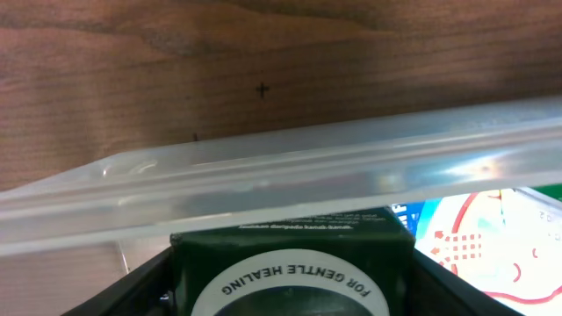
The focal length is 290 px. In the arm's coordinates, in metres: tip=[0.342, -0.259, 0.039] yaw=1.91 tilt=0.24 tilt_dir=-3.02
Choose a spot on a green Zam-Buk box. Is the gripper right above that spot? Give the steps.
Green Zam-Buk box: pixel (317, 266)
Going straight down, the gripper lands at: (280, 259)
Gap right in the image ~ 0.008 m
Gap up in the image ~ 0.012 m, after correcting for the viewing angle (in raw pixels, the point is below the landing spot)
Image right, in the arm's axes = (cos(yaw), sin(yaw)) = (cos(1.91), sin(1.91)) = (-0.333, 0.943)
Image up, in the arm's axes = (-sin(yaw), cos(yaw)) = (-0.943, -0.333)
Move = gap right * image right + gap up * image up = 0.008 * (-0.333, 0.943) + 0.012 * (-0.943, -0.333) = (-0.014, 0.004) m
New position = tip + move = (0.342, -0.259) + (-0.014, 0.004) = (0.328, -0.255) m
Length of the move = sqrt((-0.014)**2 + 0.004**2) = 0.015 m
Lined up (within 0.02 m)? 0.015 < 0.02, so yes
